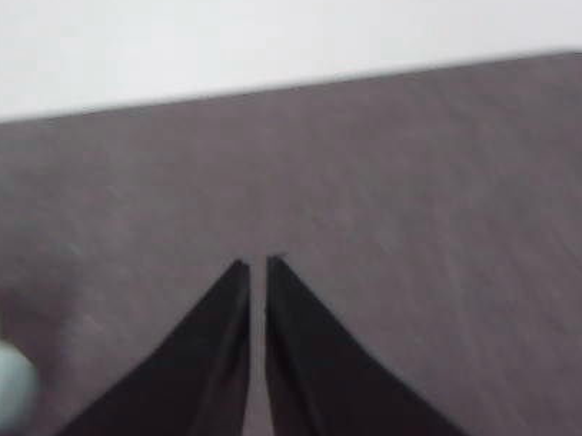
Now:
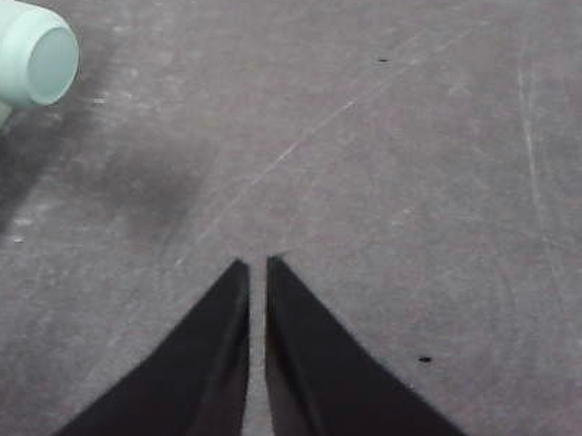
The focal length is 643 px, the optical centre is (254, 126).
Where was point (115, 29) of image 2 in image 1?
[77, 253]
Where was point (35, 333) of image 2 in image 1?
out of view
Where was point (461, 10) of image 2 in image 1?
[383, 153]
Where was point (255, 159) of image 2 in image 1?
hidden
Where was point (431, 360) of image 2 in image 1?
out of view
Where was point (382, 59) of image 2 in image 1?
[320, 225]
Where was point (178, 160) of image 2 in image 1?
hidden
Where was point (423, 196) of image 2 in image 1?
hidden
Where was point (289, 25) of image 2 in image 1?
[233, 207]
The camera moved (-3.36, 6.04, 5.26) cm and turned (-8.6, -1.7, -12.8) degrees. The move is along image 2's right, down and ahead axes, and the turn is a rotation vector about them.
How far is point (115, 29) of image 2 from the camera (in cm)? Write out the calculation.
Same point in image 1: (77, 253)
Lens distortion: small
Corrected for the turn = (77, 253) rotated by (8.6, 1.7, 12.8) degrees = (87, 116)
Parallax in y = 116 − 29 = 87 px
Pixels from centre = 116 − 126 = -10 px
Depth = (focal length × move down − pixels from centre × move ahead) ÷ parallax = (643 × 6.04 − (-10) × 5.26) ÷ 87 = (3883.72 − (-52.6)) ÷ 87 = 3936.32 ÷ 87 = 45.2 cm
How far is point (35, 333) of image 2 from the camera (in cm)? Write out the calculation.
Same point in image 1: out of view, so can't triangulate
Depth ≈ 24.3 cm
